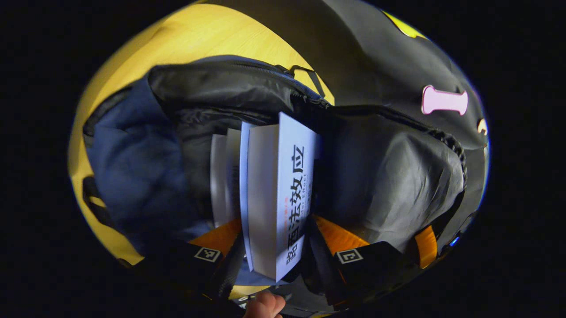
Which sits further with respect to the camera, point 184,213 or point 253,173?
point 184,213

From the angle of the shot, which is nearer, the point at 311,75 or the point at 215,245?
the point at 215,245

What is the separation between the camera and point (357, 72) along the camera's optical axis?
0.298 metres

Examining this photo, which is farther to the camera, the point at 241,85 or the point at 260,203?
the point at 241,85

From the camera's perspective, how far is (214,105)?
115 mm

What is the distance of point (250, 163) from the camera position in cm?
8.7

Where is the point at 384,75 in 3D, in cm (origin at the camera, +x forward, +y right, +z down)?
(25.3, 29.8, -28.5)

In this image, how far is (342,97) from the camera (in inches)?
18.58

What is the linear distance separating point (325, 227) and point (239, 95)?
6.28 inches

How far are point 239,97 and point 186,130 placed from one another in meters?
0.066

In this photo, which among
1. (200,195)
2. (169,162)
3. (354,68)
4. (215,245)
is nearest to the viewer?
(215,245)

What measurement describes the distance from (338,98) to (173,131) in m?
0.566

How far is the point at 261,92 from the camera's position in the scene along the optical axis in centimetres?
12.0

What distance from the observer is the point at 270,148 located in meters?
0.079

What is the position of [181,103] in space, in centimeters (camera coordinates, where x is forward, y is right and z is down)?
(9.1, -9.0, -5.8)

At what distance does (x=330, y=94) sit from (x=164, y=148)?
53.8 centimetres

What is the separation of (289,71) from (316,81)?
0.145 m

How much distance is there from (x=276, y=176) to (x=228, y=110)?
0.332 ft

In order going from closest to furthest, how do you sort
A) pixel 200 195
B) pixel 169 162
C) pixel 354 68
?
pixel 169 162 < pixel 200 195 < pixel 354 68

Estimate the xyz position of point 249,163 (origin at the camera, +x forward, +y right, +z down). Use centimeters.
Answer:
(8.7, -2.1, 0.2)

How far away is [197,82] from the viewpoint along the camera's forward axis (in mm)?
86

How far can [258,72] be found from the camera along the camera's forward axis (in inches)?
4.23

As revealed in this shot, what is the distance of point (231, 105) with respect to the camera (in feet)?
0.411
